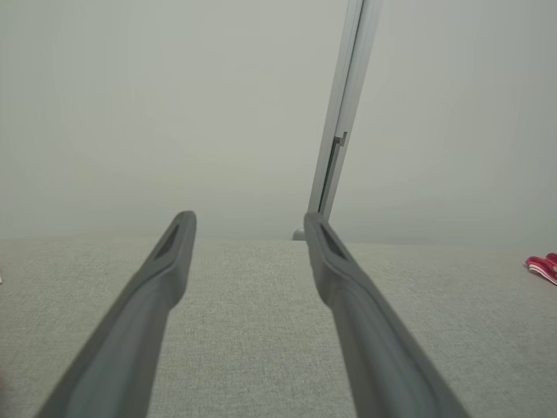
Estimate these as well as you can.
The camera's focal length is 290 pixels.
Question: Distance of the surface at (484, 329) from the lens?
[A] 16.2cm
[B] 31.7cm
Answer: B

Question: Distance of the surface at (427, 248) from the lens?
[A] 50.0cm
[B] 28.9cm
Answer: A

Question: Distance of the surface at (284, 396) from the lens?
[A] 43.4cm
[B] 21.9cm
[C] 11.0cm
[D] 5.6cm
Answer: B

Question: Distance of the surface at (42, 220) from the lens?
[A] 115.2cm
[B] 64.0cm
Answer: B

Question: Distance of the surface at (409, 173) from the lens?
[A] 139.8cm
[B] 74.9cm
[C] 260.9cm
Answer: B

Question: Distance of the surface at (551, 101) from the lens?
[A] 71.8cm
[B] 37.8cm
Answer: A

